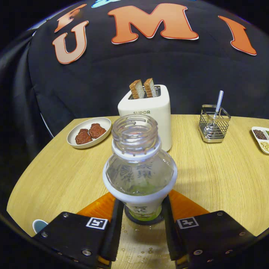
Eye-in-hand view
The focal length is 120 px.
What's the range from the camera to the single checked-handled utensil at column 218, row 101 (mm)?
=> 313 mm
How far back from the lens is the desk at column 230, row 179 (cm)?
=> 20.6 cm
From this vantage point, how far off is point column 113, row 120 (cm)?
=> 58.6 cm
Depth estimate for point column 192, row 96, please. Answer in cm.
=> 46.4 cm
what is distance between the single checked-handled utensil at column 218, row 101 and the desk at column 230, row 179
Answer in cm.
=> 27.3 cm
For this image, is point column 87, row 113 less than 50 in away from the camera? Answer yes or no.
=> Yes
